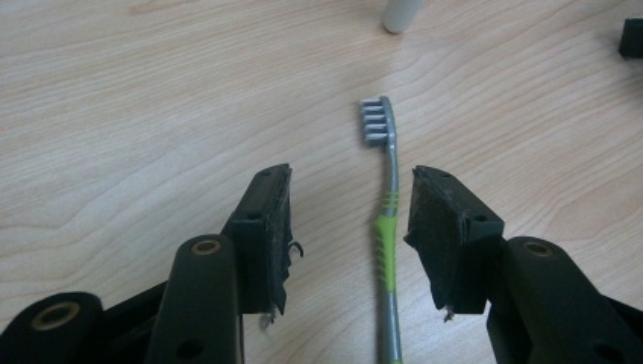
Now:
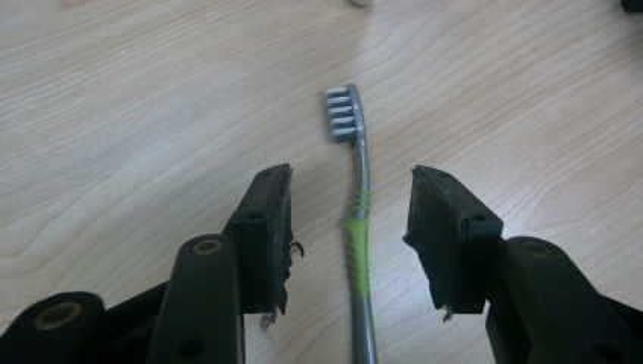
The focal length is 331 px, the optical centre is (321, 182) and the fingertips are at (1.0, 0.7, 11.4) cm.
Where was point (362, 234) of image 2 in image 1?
[391, 232]
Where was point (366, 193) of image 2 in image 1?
[394, 193]
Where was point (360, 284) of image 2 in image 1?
[387, 280]
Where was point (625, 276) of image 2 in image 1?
[639, 293]
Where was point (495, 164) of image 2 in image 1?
[511, 179]
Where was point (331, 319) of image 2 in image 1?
[356, 314]
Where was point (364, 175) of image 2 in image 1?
[394, 177]
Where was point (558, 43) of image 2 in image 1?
[566, 78]
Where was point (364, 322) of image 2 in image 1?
[390, 318]
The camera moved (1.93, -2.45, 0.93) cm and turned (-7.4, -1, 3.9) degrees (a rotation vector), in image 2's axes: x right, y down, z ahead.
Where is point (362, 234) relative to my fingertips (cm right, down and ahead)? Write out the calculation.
In image 1: (391, 232)
Lens distortion: small
With the camera's turn undone = (391, 232) rotated by (7.4, 1, -3.9) degrees = (398, 184)
Disparity in y = 184 - 234 = -50 px
Pixels from centre = 184 - 182 = 2 px
Depth = (focal length * move down - pixels from centre * move ahead) / disparity = (331 * (-2.45) - 2 * 0.93) / (-50) = (-810.95 - 1.86) / (-50) = -812.81 / (-50) = 16.3 cm
Right of the camera = (x - centre x) * depth / focal length = (362 - 321) * 16.3 / 331 = 2.0 cm
Down from the camera = (y - centre y) * depth / focal length = (234 - 182) * 16.3 / 331 = 2.6 cm
Offset = (right, down, depth) - fingertips = (2.0, 2.6, 16.3) - (1.0, 0.7, 11.4) = (1.0, 1.9, 4.9) cm
Would closing now pinch that exact spot? no
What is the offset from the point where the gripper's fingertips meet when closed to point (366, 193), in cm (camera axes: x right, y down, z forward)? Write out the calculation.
In image 1: (394, 193)
Lens distortion: small
With the camera's turn undone = (394, 193) rotated by (7.4, 1, -3.9) degrees = (400, 145)
Disparity in y = 145 - 193 = -48 px
Pixels from centre = 145 - 182 = -37 px
Depth = (focal length * move down - pixels from centre * move ahead) / disparity = (331 * (-2.45) - (-37) * 0.93) / (-48) = (-810.95 - (-34.41)) / (-48) = -776.54 / (-48) = 16.2 cm
Right of the camera = (x - centre x) * depth / focal length = (366 - 321) * 16.2 / 331 = 2.2 cm
Down from the camera = (y - centre y) * depth / focal length = (193 - 182) * 16.2 / 331 = 0.5 cm
Offset = (right, down, depth) - fingertips = (2.2, 0.5, 16.2) - (1.0, 0.7, 11.4) = (1.2, -0.2, 4.8) cm
Would closing now pinch that exact spot? no
